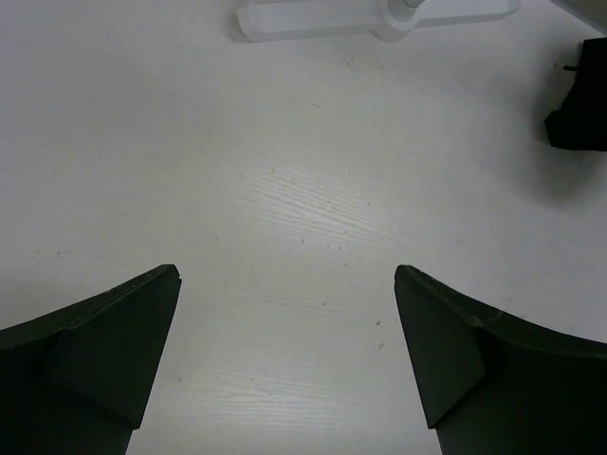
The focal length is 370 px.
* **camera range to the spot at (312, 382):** 0.40 meters
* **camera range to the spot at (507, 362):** 0.07 meters
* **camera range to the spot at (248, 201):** 0.38 meters
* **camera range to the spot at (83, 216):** 0.33 meters
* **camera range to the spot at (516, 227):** 0.49 meters
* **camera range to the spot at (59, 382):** 0.08 meters
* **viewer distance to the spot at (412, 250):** 0.44 meters
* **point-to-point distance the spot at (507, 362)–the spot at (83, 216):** 0.35 meters
